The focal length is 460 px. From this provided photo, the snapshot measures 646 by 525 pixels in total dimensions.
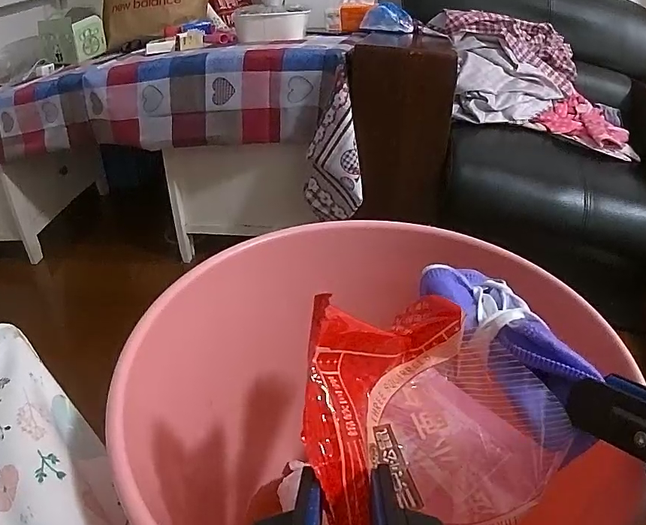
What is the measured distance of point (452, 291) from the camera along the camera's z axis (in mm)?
183

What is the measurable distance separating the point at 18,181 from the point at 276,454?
1229 millimetres

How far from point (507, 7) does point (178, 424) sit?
50.09 inches

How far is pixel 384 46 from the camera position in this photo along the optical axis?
72.6cm

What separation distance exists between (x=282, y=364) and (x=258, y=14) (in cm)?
91.8

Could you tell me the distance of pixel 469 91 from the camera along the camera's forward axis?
940 millimetres

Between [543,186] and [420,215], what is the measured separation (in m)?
0.24

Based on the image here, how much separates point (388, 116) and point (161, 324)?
0.69 metres

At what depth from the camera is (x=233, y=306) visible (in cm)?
23.3

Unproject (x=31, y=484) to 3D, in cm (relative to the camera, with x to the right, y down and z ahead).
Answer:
(-12.6, 8.5, 15.1)

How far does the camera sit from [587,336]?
19.4 centimetres

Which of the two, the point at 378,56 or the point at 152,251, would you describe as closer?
the point at 378,56

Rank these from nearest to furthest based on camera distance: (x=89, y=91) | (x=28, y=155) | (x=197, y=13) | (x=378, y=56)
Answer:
(x=378, y=56) < (x=89, y=91) < (x=28, y=155) < (x=197, y=13)

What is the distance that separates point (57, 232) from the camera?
135.1cm

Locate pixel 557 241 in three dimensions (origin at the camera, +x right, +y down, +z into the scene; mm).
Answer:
(441, -57, 803)

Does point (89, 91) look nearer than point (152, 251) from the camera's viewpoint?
Yes

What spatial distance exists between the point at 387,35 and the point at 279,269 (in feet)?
2.88

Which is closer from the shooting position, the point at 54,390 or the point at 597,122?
the point at 54,390

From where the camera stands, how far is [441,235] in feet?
0.82

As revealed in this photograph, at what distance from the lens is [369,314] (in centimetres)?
27.6

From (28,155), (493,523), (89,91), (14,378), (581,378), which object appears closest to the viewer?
(493,523)

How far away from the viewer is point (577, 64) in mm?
1043

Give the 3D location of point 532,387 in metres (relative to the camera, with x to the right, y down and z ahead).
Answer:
(0.077, 0.043, 0.152)
